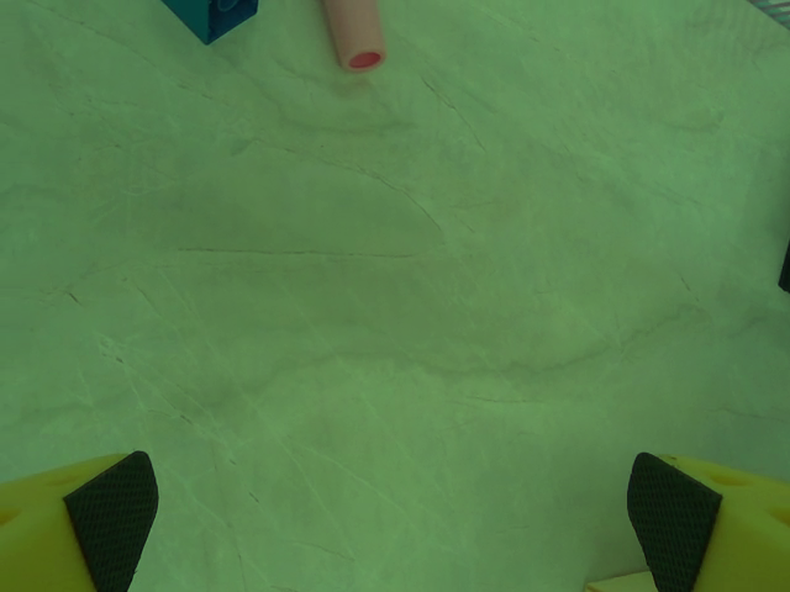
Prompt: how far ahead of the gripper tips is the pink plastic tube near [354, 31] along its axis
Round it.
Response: The fingertips would draw level with the pink plastic tube near [354, 31] after a forward move of 18 centimeters.

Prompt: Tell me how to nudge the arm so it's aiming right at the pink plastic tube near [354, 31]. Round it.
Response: The lateral and vertical move bringing the gripper in line with the pink plastic tube near [354, 31] is 2 centimeters to the left and 9 centimeters up.

